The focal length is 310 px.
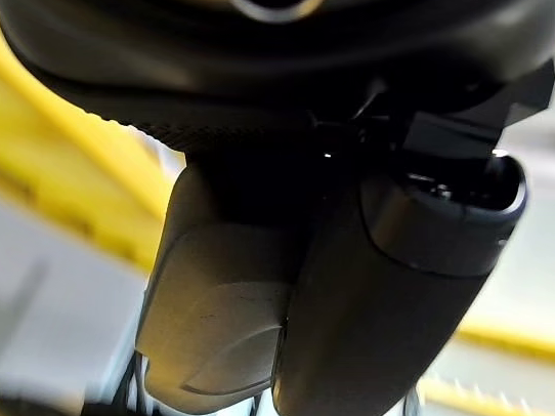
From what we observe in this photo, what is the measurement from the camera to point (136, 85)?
0.055m

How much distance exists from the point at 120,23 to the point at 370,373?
0.089 meters

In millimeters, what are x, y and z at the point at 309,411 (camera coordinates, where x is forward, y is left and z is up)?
(92, -10, -63)

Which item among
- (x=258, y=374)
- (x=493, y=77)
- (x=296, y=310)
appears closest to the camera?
(x=493, y=77)

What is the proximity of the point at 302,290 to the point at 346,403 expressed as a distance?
36mm

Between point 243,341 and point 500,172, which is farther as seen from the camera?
point 243,341

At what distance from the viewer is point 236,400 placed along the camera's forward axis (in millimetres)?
126

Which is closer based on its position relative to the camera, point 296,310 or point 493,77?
point 493,77

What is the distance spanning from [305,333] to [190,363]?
0.061 m

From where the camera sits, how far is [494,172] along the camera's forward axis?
0.202ft

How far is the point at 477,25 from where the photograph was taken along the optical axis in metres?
0.046

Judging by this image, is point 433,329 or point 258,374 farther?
point 258,374

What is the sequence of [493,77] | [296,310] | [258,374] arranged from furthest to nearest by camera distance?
1. [258,374]
2. [296,310]
3. [493,77]

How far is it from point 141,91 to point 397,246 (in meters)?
0.055

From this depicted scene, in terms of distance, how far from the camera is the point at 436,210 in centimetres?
5.5

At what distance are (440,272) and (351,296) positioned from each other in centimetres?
1.9

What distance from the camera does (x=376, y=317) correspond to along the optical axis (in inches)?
2.67

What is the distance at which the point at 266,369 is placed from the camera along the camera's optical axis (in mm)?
113

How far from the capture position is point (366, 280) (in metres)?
0.064

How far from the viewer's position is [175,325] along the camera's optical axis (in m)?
0.107

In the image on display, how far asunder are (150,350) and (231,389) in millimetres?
36

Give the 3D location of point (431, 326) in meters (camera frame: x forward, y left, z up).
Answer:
(0.067, -0.034, -0.027)

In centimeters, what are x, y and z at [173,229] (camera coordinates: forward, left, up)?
(9.1, 3.0, -0.7)
